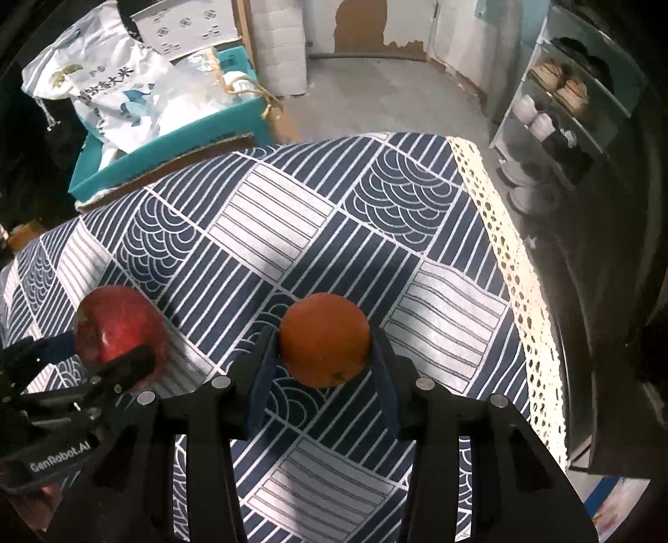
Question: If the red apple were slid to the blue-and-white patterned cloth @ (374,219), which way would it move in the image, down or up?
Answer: up

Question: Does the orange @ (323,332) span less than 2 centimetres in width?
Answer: no

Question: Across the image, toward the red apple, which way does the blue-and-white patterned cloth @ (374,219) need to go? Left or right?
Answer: left

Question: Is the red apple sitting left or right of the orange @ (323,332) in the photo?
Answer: left

